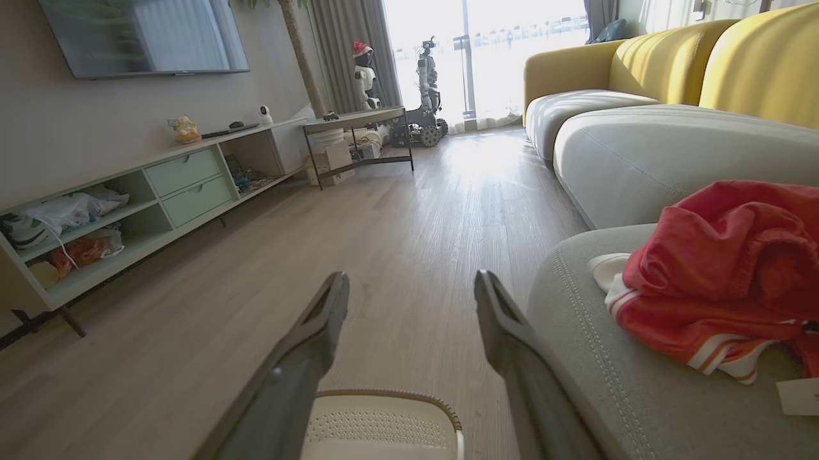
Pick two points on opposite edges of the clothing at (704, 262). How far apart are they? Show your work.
True span ≈ 13.8 cm
Edge pixels: (704, 188), (704, 372)
Span in pixels = 372 − 188 = 184 px
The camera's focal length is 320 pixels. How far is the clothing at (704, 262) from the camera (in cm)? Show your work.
Depth = focal length × true span ÷ span in pixels = 320 × 13.8 ÷ 184 = 24.0 cm
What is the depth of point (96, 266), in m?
1.25
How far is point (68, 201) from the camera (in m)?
1.19
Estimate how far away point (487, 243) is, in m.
1.22
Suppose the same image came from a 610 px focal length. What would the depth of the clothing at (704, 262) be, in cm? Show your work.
Depth = focal length × true span ÷ span in pixels = 610 × 13.8 ÷ 184 = 45.8 cm
